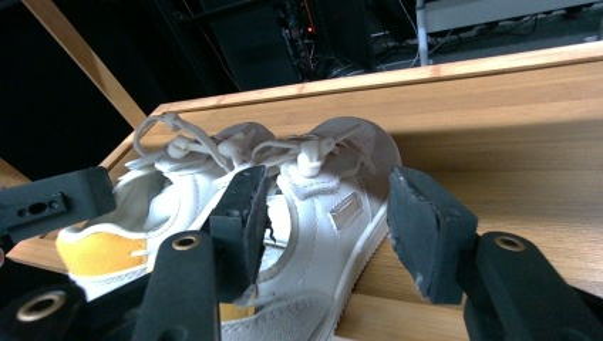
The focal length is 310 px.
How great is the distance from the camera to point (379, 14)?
187.2 centimetres

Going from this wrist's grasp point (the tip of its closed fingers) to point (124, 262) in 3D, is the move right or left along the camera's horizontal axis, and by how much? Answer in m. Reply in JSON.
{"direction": "left", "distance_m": 0.080}

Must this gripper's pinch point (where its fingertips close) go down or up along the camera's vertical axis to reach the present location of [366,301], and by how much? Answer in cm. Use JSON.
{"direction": "down", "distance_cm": 5.3}

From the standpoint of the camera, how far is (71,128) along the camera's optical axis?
1.074 metres

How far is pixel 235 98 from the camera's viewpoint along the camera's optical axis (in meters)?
0.342

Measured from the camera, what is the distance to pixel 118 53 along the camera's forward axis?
1.294 m

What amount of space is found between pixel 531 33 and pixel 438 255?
7.219 ft

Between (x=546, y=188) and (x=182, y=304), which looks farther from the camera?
(x=546, y=188)

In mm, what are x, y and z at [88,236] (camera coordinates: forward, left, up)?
(130, 90, -28)

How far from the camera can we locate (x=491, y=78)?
0.229 m

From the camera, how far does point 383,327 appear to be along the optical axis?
0.424 feet

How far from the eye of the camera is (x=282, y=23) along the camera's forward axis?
1.603 m

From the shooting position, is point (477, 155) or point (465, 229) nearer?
point (465, 229)

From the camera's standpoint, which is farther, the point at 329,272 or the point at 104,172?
the point at 104,172

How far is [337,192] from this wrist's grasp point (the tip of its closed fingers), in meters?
0.024

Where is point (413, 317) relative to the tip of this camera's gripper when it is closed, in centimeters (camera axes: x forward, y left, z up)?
(1.6, -3.8, -5.5)

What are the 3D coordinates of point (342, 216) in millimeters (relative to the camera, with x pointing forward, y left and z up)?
(133, -18, -20)

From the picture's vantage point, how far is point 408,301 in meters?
0.134

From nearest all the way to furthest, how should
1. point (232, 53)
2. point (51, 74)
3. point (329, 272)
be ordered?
point (329, 272), point (51, 74), point (232, 53)

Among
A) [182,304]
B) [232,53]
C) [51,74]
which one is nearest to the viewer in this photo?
[182,304]

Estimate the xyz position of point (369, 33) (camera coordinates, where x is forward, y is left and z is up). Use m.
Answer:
(1.765, -0.389, 0.784)

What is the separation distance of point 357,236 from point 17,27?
47.13 inches

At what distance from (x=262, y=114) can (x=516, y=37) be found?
2011 mm

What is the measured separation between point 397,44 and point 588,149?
2140 mm

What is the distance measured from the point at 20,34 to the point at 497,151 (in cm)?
122.7

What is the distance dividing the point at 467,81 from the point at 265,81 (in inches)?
60.14

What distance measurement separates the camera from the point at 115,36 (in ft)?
4.157
